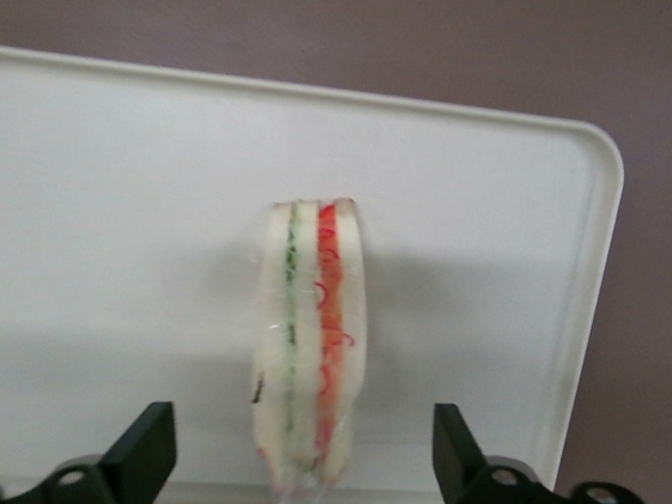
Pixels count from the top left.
1. What's the depth to the tray at column 101, row 210?
10.2 inches
